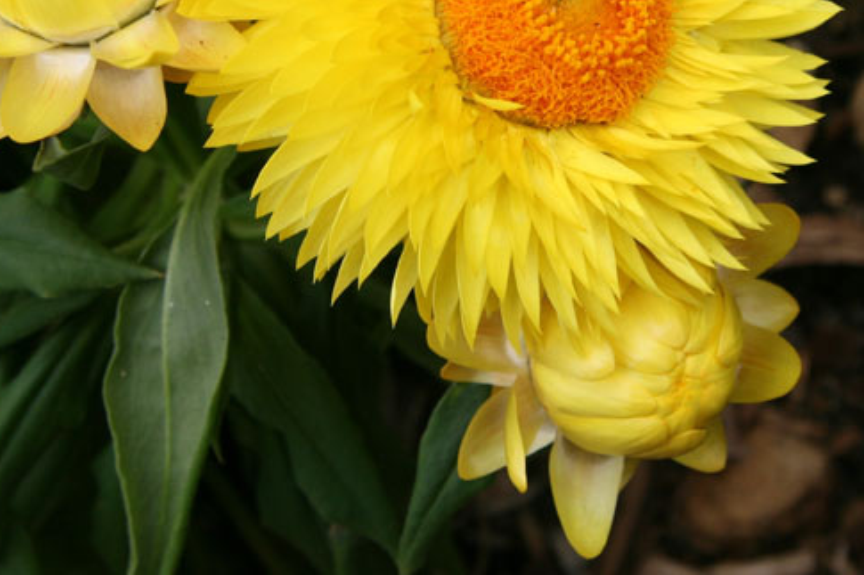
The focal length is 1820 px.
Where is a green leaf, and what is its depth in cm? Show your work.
Pixel: (309, 421)
Opposite edges: (237, 303), (391, 552)
Size in pixels = √((391 - 237)² + (552 - 303)²) = 293 px
Actual size ≈ 3.2 cm
Depth = focal length · actual size / size in pixels = 1820 · 3.2 / 293 = 19.9 cm
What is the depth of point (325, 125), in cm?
15.4
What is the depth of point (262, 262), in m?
0.209
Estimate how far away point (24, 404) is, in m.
0.192
